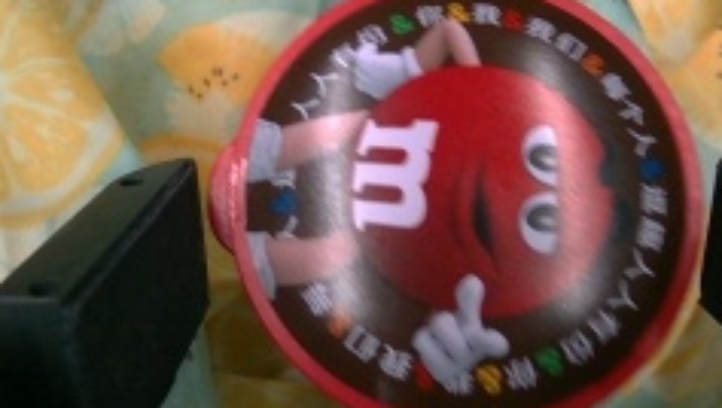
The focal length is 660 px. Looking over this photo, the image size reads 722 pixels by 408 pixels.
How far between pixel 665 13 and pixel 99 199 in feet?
0.458

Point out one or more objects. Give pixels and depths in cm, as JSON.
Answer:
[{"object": "red lid", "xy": [461, 199], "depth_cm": 8.6}]

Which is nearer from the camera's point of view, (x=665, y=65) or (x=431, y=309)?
(x=431, y=309)

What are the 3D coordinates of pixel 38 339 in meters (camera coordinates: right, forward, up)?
(-0.030, 0.064, -0.012)

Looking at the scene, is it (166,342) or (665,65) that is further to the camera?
(665,65)

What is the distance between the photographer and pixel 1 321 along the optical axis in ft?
0.210

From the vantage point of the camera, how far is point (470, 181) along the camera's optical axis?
0.086 m

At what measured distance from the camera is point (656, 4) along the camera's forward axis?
0.159m

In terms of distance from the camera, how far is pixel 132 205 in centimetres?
8.3

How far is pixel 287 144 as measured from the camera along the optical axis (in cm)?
8.8

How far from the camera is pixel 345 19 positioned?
90mm

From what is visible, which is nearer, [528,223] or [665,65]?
[528,223]

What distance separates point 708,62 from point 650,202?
0.233ft

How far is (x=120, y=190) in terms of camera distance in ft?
0.286

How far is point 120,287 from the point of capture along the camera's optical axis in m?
0.072

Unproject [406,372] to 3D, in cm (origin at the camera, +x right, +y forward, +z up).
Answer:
(0.6, 8.4, -2.1)

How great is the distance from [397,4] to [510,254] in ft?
0.118
